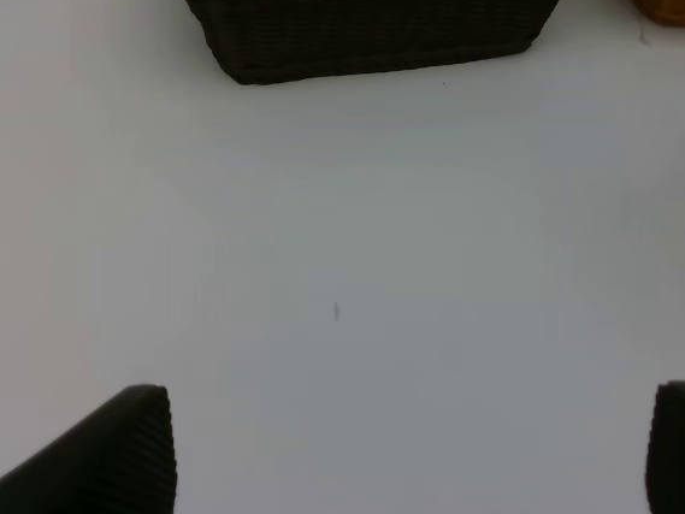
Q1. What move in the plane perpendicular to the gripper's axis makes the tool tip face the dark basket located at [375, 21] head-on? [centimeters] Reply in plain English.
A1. Just 1.2 centimeters to the left and 1.1 centimeters up.

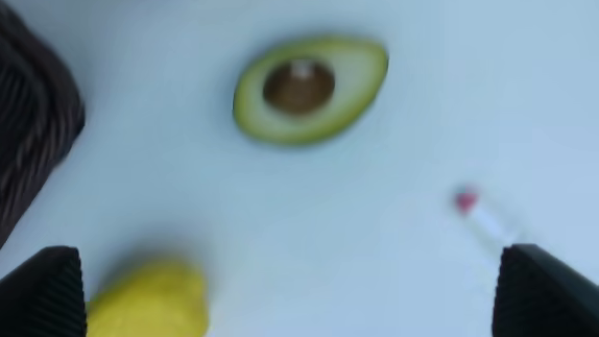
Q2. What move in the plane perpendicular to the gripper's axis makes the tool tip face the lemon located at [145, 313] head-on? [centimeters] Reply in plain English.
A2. Just 6.8 centimeters to the left and 15.2 centimeters down.

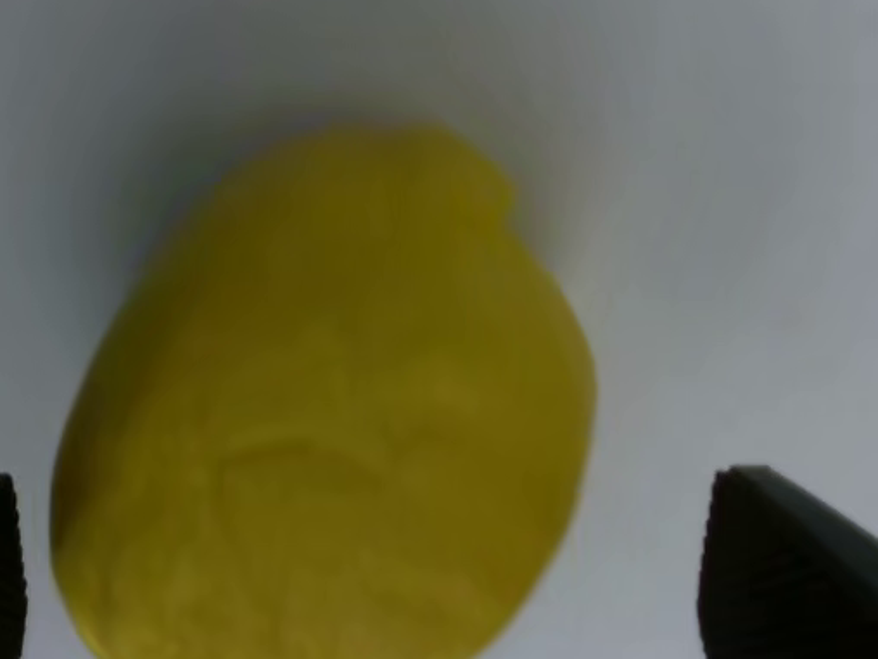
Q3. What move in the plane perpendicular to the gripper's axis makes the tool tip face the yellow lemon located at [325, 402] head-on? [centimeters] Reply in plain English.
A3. Just 0.4 centimeters to the left and 1.2 centimeters up.

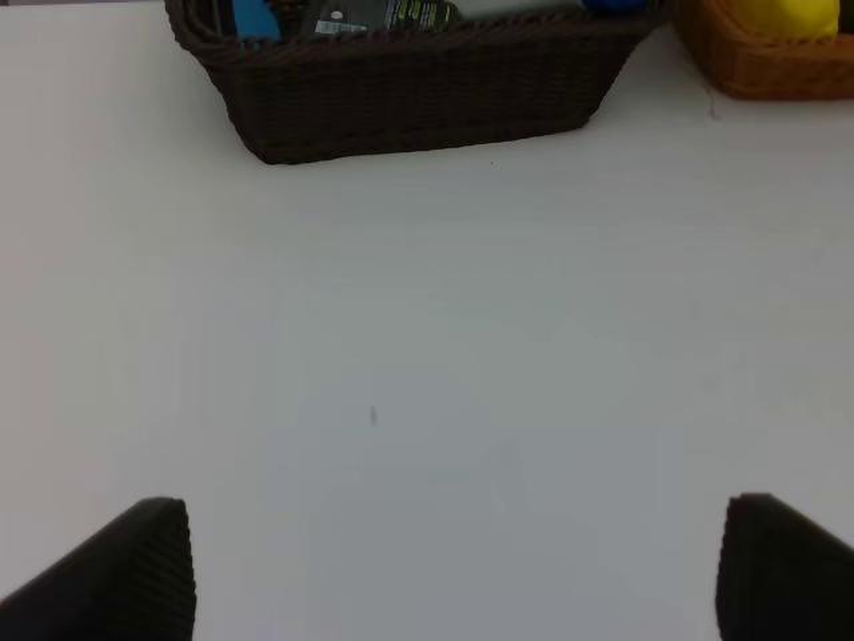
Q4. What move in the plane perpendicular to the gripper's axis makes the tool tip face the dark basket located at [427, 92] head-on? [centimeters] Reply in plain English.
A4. Just 0.5 centimeters to the left and 1.1 centimeters up.

